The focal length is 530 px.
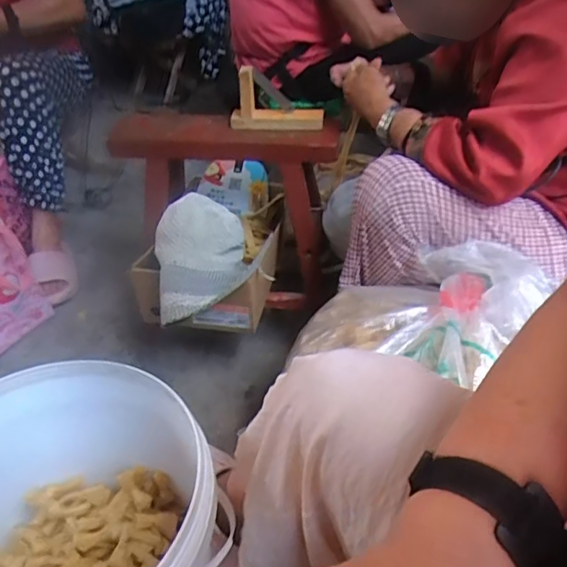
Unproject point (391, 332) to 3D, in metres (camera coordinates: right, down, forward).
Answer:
(0.139, 0.063, 0.683)

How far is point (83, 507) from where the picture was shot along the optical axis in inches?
26.38

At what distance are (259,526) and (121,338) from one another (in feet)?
2.38

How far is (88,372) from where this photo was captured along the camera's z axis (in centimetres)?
59.3

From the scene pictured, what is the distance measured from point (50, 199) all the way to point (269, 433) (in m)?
1.02

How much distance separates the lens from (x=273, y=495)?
0.49 m

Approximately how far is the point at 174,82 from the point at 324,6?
1.17 metres

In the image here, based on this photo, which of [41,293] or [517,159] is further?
[41,293]

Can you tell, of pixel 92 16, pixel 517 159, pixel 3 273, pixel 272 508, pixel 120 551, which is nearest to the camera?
pixel 272 508

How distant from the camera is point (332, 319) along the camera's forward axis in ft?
2.47

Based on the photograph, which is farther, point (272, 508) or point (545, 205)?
point (545, 205)

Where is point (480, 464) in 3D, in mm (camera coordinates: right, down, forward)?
(96, 88, 258)

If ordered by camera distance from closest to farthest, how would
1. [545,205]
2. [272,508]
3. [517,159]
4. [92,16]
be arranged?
[272,508]
[517,159]
[545,205]
[92,16]

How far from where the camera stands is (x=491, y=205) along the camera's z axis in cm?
73.8

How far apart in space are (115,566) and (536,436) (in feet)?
1.66

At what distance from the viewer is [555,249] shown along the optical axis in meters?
0.78

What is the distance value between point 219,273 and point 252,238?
24.6cm

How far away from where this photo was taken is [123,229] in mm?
1585

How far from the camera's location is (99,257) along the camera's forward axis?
148.8cm

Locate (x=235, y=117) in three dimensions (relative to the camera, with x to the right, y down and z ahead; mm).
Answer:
(-83, -288, 920)

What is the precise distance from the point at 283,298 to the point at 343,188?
256 millimetres

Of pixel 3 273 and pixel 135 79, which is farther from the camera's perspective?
pixel 135 79

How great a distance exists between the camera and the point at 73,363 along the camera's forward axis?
0.59 metres
